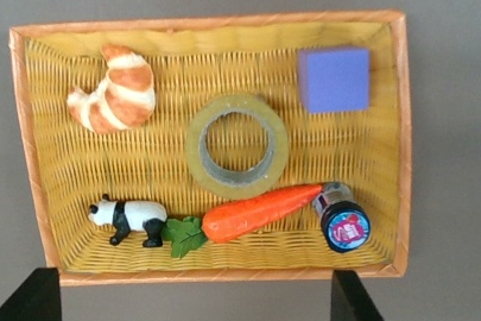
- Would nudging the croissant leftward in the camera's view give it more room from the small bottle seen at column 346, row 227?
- Yes
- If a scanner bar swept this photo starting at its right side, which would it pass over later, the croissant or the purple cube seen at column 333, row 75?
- The croissant
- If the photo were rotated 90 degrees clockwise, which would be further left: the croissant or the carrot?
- The carrot
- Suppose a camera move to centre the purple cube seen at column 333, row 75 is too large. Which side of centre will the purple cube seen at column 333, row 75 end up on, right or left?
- Left
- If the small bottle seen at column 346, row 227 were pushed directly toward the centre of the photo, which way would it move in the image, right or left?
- Left
